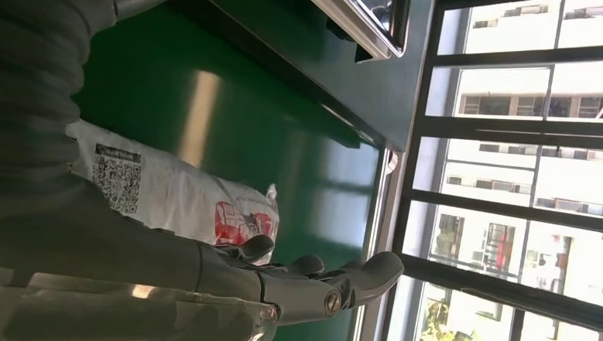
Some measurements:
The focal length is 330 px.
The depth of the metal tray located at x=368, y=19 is 14 inches.
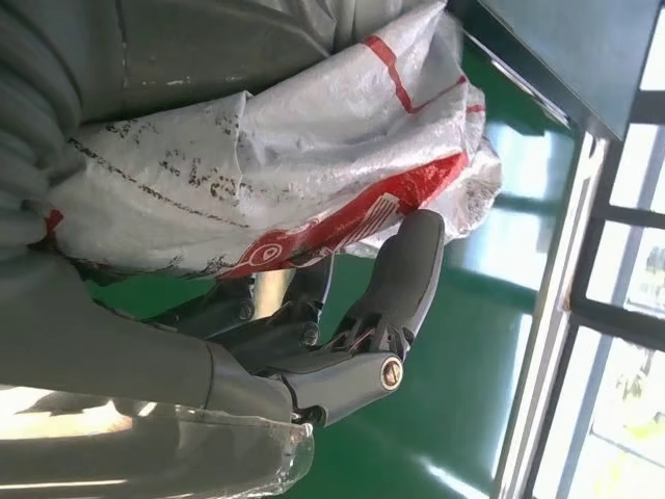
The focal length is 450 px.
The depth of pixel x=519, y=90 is 19 inches.
